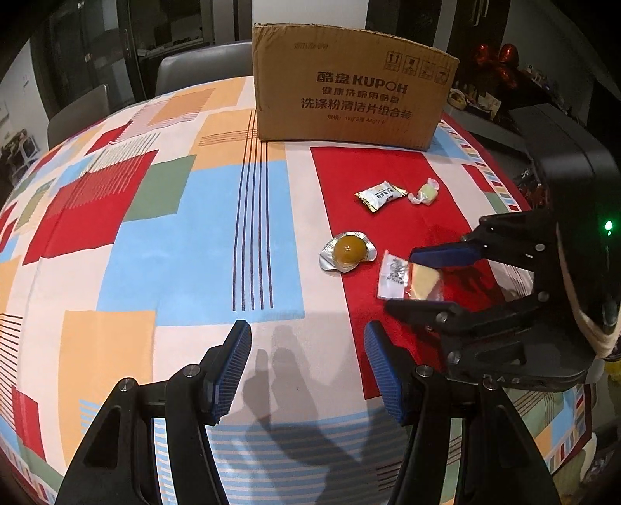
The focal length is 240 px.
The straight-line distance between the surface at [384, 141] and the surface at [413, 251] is 0.179 metres.
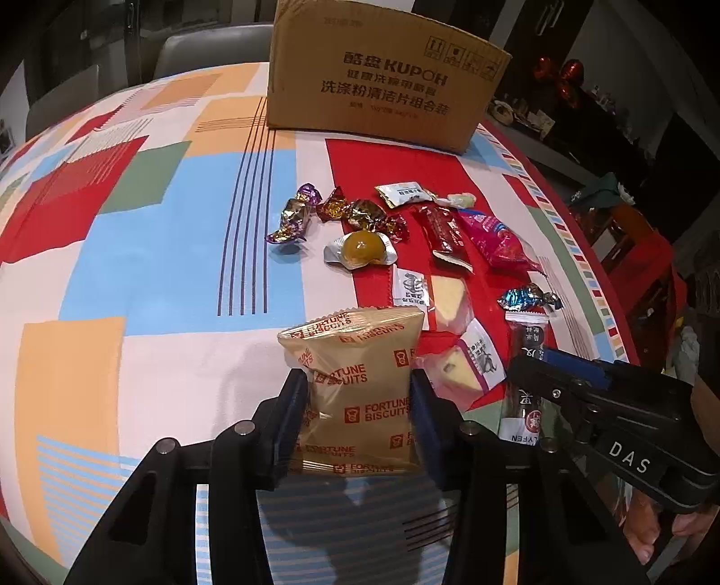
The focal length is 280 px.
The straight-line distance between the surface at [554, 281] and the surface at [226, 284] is 0.273 metres.
